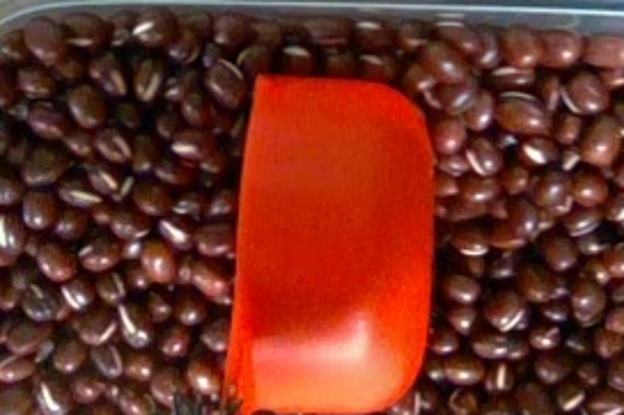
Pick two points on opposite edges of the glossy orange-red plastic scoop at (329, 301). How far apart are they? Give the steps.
True span ~ 3.0 cm
Edges: (234, 294), (428, 310)
Apparent span = sqrt((428 - 234)**2 + (310 - 294)**2) = 195 px
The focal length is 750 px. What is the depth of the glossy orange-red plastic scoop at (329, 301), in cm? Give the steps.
Depth = focal length * true span / apparent span = 750 * 3.0 / 195 = 11.5 cm
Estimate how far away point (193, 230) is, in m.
0.124
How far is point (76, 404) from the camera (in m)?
0.135
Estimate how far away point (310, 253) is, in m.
0.106
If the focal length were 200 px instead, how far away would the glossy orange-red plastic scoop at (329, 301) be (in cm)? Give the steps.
Depth = focal length * true span / apparent span = 200 * 3.0 / 195 = 3.1 cm
